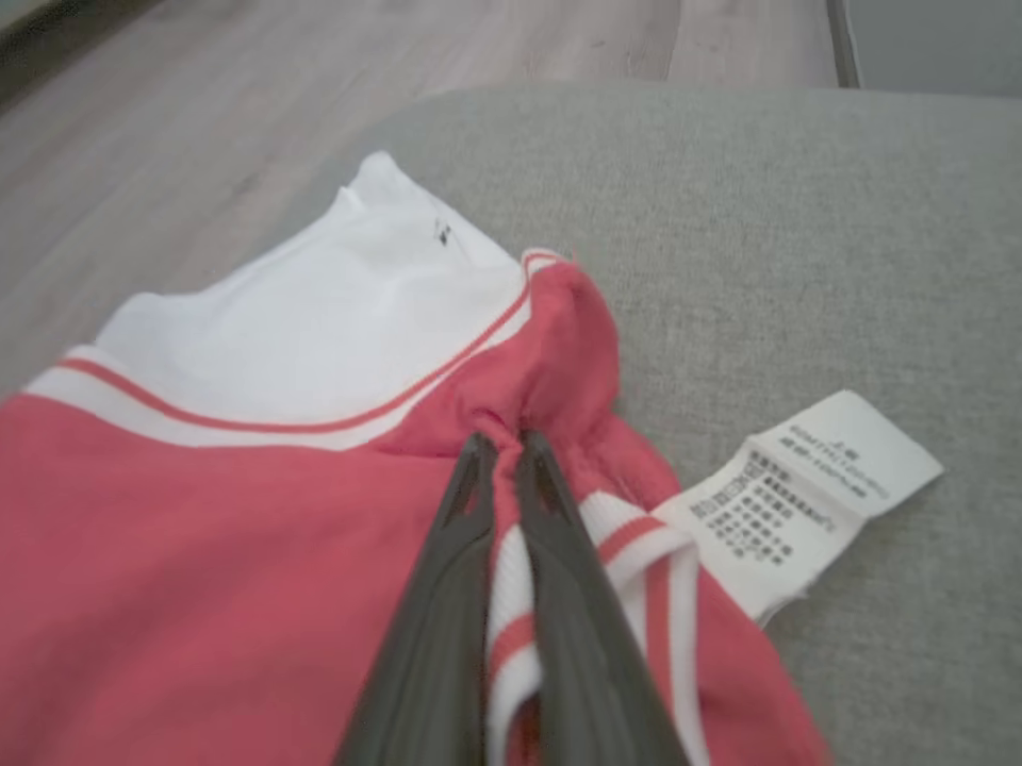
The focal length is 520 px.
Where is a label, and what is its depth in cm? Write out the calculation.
Position in the image: (813, 484)
Edges: (750, 435), (848, 546)
Apparent span = sqrt((848 - 750)^2 + (546 - 435)^2) = 148 px
Actual span: about 3.1 cm
Depth = focal length * actual span / apparent span = 520 * 3.1 / 148 = 10.9 cm
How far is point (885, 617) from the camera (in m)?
0.102
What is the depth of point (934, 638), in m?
0.099
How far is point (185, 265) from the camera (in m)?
0.827
